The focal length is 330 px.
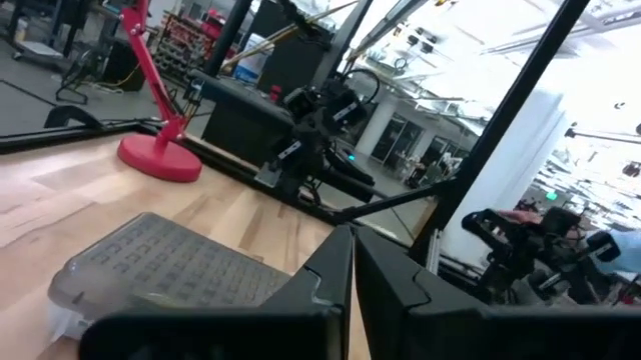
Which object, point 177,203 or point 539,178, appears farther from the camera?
point 539,178

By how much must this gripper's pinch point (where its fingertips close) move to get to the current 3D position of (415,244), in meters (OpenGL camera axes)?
(0.228, -0.138, -0.733)

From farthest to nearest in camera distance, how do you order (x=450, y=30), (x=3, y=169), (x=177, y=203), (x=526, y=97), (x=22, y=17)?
(x=450, y=30) > (x=22, y=17) > (x=526, y=97) > (x=177, y=203) > (x=3, y=169)

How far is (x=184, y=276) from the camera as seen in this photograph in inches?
11.52

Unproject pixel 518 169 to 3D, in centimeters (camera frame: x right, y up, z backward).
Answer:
(265.0, 20.0, -438.0)

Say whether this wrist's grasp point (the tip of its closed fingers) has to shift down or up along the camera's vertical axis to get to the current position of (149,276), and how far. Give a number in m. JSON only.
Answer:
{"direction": "down", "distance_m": 0.058}

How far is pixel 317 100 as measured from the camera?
633 millimetres

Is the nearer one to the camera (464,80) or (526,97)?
(526,97)

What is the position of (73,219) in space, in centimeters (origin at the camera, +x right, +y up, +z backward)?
(-29.3, -4.2, -37.6)

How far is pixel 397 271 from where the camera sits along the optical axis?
0.072 m

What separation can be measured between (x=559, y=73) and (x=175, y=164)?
516.6 centimetres

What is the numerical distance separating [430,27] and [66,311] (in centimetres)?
573.9

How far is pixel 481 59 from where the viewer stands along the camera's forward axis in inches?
194.29

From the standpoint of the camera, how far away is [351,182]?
117.6cm

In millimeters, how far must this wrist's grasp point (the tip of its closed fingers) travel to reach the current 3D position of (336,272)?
39

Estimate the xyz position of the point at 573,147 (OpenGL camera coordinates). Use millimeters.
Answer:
(3394, 499, -4355)

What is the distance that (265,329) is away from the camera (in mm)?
35

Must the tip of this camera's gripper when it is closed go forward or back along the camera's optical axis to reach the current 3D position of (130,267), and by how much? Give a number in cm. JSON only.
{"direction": "forward", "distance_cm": 15.8}

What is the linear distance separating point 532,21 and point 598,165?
86.03 inches

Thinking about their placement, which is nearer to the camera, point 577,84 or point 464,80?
point 577,84

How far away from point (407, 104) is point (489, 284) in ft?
15.218

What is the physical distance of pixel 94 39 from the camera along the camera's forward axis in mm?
4098

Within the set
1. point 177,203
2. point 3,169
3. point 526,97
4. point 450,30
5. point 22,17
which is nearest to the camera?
point 3,169

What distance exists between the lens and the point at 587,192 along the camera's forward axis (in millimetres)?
4226

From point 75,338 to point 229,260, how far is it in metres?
0.141

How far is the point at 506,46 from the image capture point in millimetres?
4727

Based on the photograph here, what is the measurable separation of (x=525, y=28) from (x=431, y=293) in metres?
5.857
